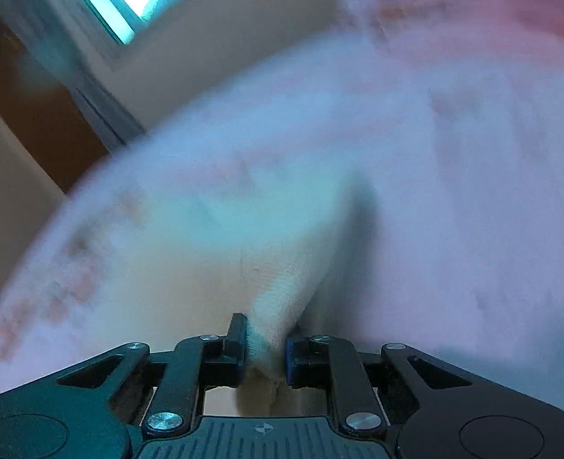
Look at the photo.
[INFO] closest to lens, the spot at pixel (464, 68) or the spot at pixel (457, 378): the spot at pixel (457, 378)
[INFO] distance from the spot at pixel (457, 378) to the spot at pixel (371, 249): 123 millimeters
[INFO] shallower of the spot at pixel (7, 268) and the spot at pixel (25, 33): the spot at pixel (25, 33)
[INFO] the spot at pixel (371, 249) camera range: 188 millimeters
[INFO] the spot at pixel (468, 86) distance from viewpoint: 244 millimeters
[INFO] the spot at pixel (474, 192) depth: 173 millimeters
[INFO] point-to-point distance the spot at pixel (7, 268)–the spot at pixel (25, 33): 1624 millimeters
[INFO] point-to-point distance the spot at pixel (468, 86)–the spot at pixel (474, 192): 135 millimeters
